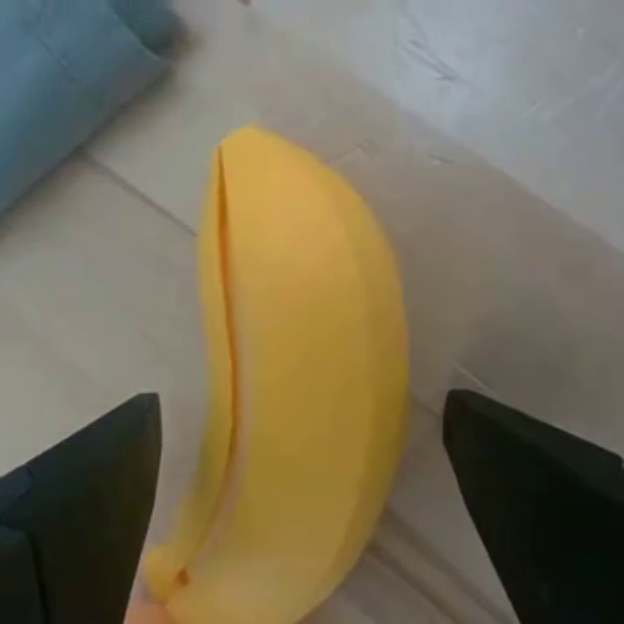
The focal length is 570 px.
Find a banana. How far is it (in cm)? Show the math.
Location: (257, 555)
Edges: (210, 374), (405, 407)
Size in the image = √((405 − 210)² + (407 − 374)²) = 198 px
True size ≈ 3.2 cm
Distance = focal length × true size ÷ size in the image = 570 × 3.2 ÷ 198 = 9.2 cm
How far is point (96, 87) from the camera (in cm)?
11.0
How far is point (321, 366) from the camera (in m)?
0.085
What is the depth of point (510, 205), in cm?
10.3
